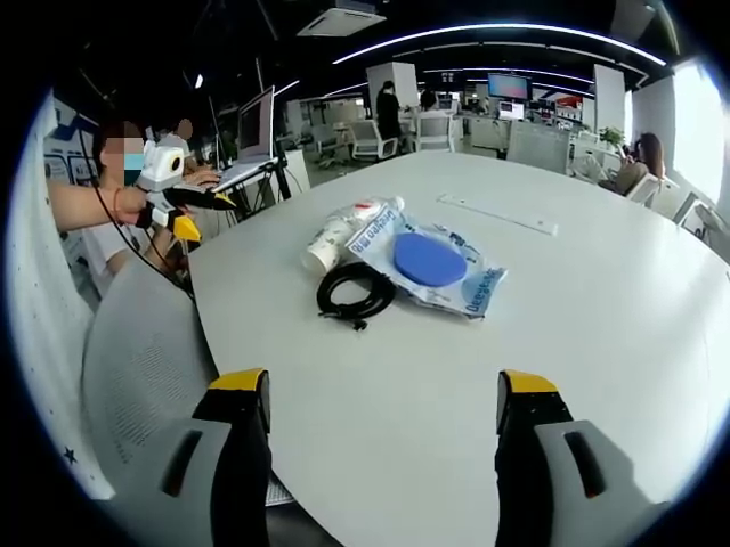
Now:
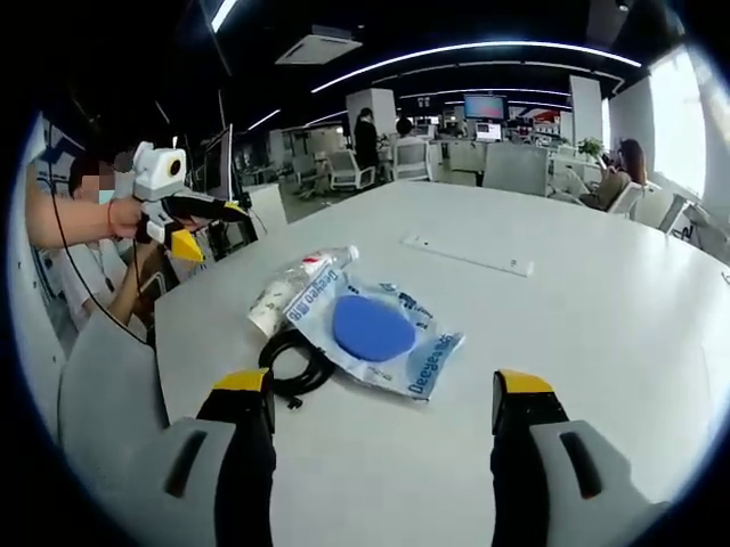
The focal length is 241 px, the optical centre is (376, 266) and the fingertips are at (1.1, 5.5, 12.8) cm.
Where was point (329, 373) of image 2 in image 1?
[390, 298]
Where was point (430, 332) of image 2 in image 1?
[478, 266]
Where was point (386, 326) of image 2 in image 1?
[441, 258]
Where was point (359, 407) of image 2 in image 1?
[421, 326]
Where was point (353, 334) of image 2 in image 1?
[413, 264]
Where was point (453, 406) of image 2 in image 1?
[502, 326]
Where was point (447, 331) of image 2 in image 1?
[492, 265]
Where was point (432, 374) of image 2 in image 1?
[485, 296]
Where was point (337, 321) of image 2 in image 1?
[397, 254]
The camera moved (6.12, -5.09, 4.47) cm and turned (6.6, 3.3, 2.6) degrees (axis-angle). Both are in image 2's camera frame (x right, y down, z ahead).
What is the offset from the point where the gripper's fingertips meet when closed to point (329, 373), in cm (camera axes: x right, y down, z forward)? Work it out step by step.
Match in image 1: (390, 298)
Lens distortion: too large to triangulate
Depth ≈ 26.6 cm
Right of the camera ≈ -5.7 cm
Down from the camera ≈ 12.9 cm
Offset = (right, down, depth) - fingertips = (-5.7, 12.9, 26.6) - (1.1, 5.5, 12.8) = (-6.8, 7.4, 13.8) cm
If I closed now, would that point be between the fingertips? no
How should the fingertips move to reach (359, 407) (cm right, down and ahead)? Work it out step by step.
Match in image 1: (421, 326)
Lens distortion: too large to triangulate
Depth ≈ 22.9 cm
Right of the camera ≈ -1.8 cm
Down from the camera ≈ 15.4 cm
Offset = (right, down, depth) - fingertips = (-1.8, 15.4, 22.9) - (1.1, 5.5, 12.8) = (-2.9, 9.9, 10.1) cm
If I closed now, would that point be between the fingertips? no
